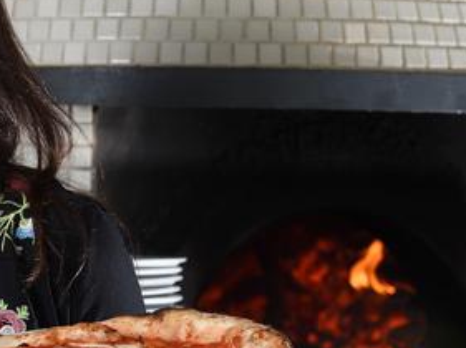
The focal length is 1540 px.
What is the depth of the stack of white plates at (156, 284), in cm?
349.6
